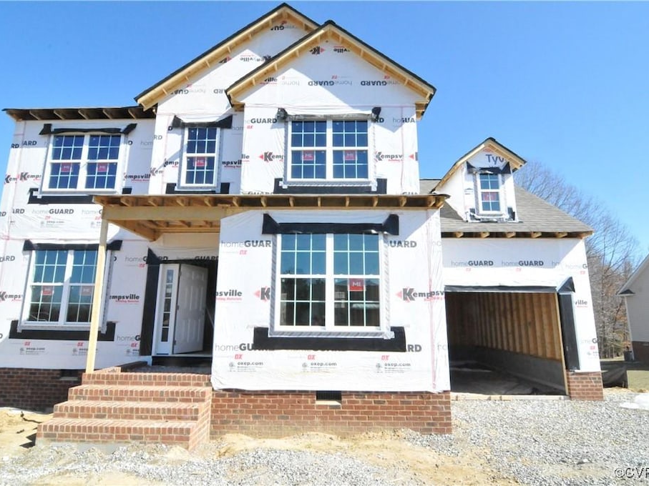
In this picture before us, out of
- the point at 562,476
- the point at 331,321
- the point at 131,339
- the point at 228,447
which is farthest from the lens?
the point at 131,339

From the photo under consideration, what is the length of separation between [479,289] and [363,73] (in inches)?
257

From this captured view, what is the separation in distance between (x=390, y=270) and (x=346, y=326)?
153cm

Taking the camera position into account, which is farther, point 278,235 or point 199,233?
point 199,233

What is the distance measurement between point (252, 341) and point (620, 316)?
108 feet

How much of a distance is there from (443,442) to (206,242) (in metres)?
7.27

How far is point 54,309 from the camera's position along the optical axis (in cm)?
980

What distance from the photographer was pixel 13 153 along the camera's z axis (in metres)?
10.6

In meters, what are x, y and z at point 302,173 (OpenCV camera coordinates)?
(-0.54, -1.68, 8.97)

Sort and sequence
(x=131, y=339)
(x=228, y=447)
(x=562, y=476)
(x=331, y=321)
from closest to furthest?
(x=562, y=476) → (x=228, y=447) → (x=331, y=321) → (x=131, y=339)

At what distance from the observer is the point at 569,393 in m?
9.95

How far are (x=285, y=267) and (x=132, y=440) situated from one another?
13.5ft

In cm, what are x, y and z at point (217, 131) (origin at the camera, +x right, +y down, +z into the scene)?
(-291, -306, 1013)

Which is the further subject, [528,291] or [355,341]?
[528,291]

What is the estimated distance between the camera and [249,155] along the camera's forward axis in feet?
29.7

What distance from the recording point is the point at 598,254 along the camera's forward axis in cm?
2931

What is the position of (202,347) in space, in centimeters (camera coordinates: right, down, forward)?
(-368, 315, 1115)

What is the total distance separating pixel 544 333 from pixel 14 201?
15.8m

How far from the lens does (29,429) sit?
7.75 m

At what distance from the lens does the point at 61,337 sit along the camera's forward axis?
9.63 m

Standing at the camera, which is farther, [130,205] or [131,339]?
[131,339]

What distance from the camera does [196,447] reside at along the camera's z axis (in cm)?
646

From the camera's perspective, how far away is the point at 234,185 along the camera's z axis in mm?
9852
